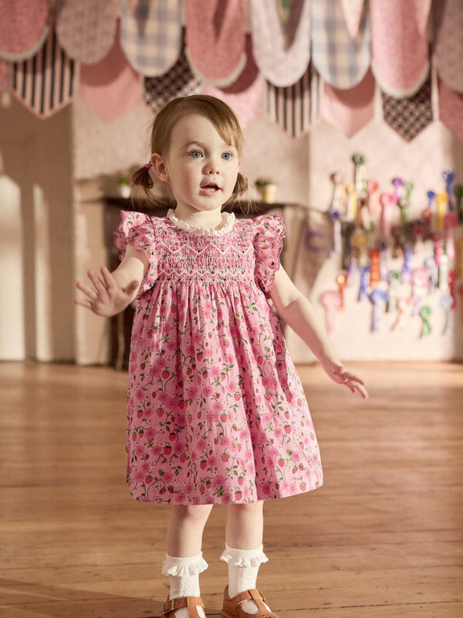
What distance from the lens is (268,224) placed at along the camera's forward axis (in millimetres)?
1484

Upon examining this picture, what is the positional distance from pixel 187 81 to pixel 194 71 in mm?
271

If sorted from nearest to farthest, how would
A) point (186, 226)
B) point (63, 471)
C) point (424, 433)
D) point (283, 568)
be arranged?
point (186, 226) < point (283, 568) < point (63, 471) < point (424, 433)

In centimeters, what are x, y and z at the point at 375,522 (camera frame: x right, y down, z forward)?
(39, 58, 201)

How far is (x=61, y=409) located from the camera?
396cm

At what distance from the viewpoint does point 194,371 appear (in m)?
1.32

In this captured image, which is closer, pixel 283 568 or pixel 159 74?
pixel 283 568

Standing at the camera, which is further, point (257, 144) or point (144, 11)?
point (257, 144)

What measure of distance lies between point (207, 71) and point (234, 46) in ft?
0.47

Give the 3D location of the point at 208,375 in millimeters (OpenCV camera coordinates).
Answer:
(-40, 119, 1305)

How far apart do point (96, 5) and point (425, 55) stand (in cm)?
126

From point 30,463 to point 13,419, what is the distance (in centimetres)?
101

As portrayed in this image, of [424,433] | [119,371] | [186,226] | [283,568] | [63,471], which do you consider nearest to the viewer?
[186,226]

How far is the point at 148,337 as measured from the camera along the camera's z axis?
4.41 ft

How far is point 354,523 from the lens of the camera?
200cm

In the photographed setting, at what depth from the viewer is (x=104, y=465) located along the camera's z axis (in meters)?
2.66

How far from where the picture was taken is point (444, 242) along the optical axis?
6.81 m

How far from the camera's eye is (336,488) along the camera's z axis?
236 cm

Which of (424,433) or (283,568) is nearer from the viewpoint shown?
(283,568)

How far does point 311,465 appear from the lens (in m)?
1.40

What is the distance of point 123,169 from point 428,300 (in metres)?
3.02

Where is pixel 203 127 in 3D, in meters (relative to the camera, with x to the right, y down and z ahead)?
(-0.05, -0.33, 1.34)

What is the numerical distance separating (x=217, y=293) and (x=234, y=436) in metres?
0.26
